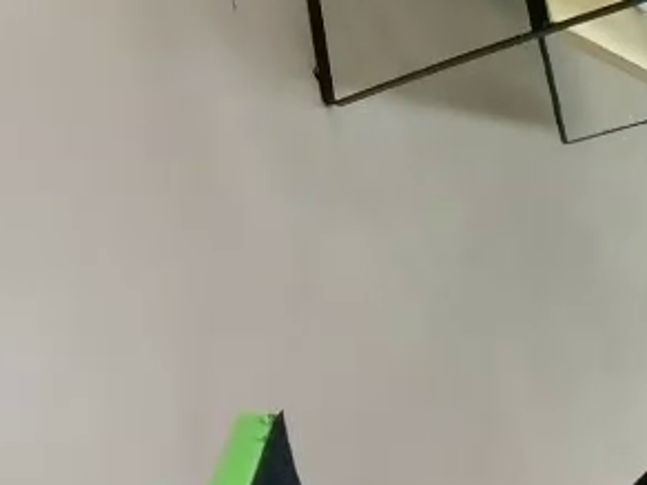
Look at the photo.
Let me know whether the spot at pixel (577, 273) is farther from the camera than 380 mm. Yes
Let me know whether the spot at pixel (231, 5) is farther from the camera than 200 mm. Yes
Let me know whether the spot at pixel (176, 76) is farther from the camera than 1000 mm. No
